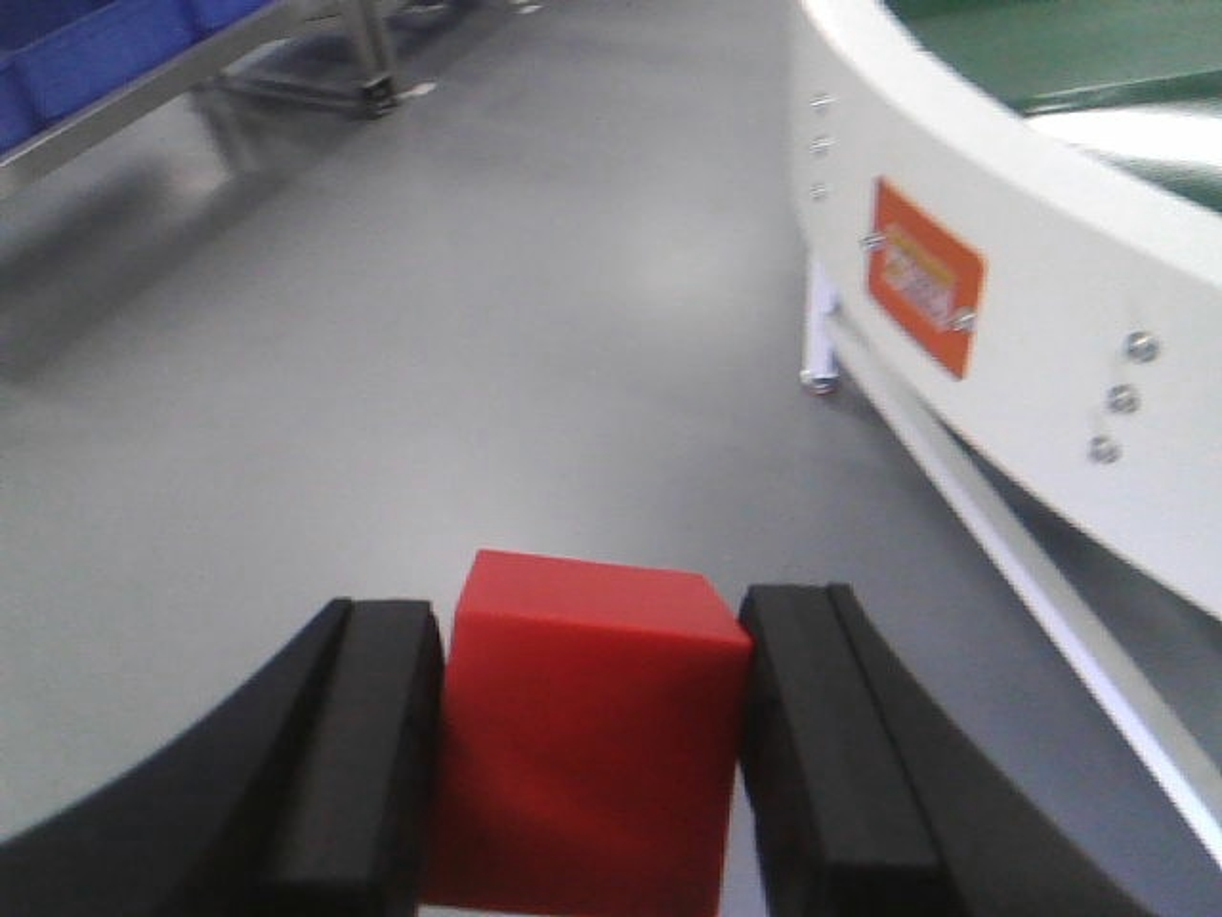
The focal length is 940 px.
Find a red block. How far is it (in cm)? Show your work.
Location: (596, 677)
Edge pixels: (444, 725), (736, 757)
Size in the image = √((736 − 444)² + (757 − 725)²) = 294 px
Actual size ≈ 3.5 cm
Distance from the camera = focal length × actual size / size in the image = 940 × 3.5 / 294 = 11.2 cm
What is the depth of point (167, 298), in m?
2.06
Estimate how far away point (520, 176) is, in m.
2.30
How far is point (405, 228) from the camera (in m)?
2.18
